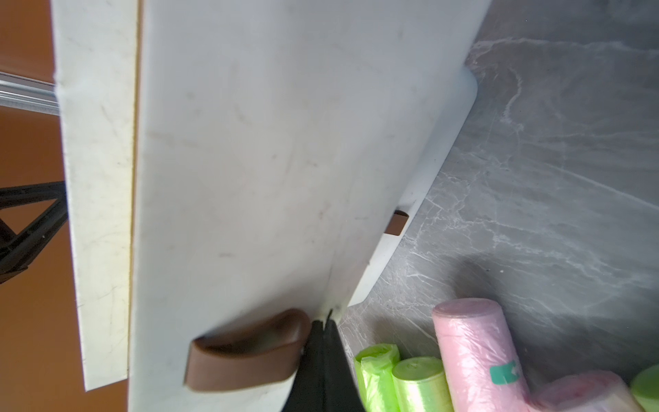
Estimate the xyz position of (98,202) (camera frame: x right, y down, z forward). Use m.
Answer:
(-0.090, 0.000, 0.092)

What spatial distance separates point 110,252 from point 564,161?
0.891 ft

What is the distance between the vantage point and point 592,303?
0.146m

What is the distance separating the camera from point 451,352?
165 mm

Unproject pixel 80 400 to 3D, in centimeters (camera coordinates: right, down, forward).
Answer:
(-42.9, 32.8, 40.8)

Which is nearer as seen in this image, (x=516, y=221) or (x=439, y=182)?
(x=516, y=221)

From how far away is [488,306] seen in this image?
0.543 ft

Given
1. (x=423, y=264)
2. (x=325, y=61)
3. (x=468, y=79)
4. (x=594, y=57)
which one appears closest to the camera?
(x=325, y=61)

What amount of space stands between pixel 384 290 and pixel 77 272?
256mm

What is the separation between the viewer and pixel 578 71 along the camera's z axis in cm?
15.4

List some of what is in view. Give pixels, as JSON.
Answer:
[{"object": "brown handle", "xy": [245, 357]}]

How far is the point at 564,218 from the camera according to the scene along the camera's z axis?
15.7 centimetres

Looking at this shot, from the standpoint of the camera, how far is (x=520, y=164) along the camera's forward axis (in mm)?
176

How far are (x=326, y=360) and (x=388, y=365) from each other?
192mm

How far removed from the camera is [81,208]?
0.299ft

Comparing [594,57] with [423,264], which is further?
[423,264]

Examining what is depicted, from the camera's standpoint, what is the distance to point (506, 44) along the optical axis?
18.7cm
